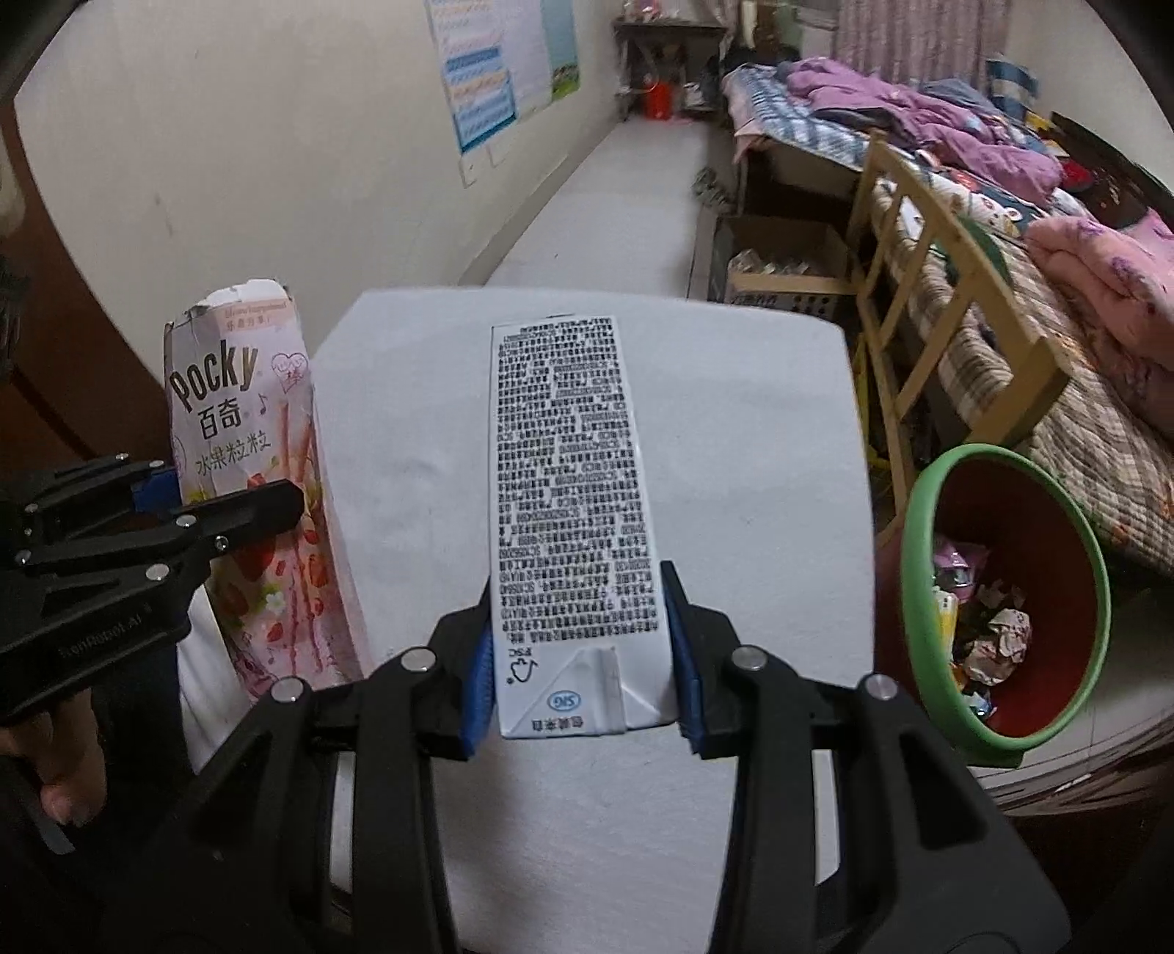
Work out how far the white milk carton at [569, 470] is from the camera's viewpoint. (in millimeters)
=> About 107 mm
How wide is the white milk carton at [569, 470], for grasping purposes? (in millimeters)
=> About 36 mm
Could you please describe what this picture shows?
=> A black gripper holds a white carton covered in printed text above a pale surface, while another gripper holds a pink Pocky package on the left, with a bin and beds in the room beyond.
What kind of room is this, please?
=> A bedroom
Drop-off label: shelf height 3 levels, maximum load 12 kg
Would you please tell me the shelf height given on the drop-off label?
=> The shelf height is 3 levels.
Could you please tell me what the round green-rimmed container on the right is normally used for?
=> Holding rubbish
